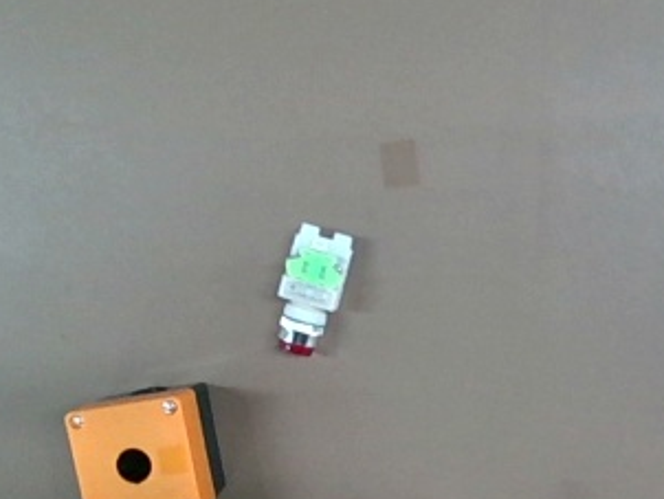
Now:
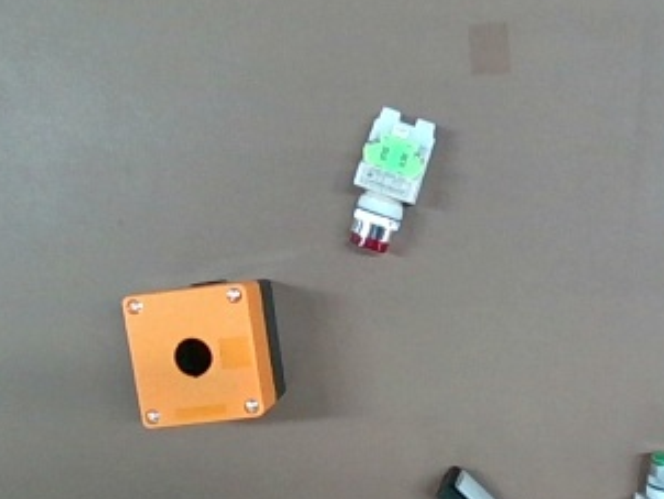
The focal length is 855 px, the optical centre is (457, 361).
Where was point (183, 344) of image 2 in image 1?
[124, 454]
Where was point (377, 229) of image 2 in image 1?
[301, 336]
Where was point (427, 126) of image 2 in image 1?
[345, 239]
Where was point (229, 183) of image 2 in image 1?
[163, 296]
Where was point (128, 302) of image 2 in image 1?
[71, 417]
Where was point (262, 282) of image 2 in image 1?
[198, 388]
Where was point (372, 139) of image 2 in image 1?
[294, 254]
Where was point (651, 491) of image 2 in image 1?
out of view
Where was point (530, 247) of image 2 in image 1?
[446, 343]
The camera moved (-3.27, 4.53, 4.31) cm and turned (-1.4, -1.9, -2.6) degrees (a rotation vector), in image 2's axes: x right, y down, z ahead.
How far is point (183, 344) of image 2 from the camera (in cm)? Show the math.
In image 1: (124, 454)
Lens distortion: small
With the camera's turn undone = (124, 454) rotated by (1.4, 1.9, 2.6) degrees = (154, 418)
Disparity in y = 418 - 344 = 74 px
Pixels from centre = 418 - 361 = 57 px
Depth = (focal length * move down - pixels from centre * move ahead) / disparity = (855 * 4.53 - 57 * 4.31) / 74 = (3873.15 - 245.67) / 74 = 3627.48 / 74 = 49.0 cm
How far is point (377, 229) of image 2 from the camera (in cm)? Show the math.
In image 1: (301, 336)
Lens distortion: small
With the camera's turn undone = (301, 336) rotated by (1.4, 1.9, 2.6) degrees = (332, 309)
Disparity in y = 309 - 229 = 80 px
Pixels from centre = 309 - 361 = -52 px
Depth = (focal length * move down - pixels from centre * move ahead) / disparity = (855 * 4.53 - (-52) * 4.31) / 80 = (3873.15 - (-224.12)) / 80 = 4097.27 / 80 = 51.2 cm
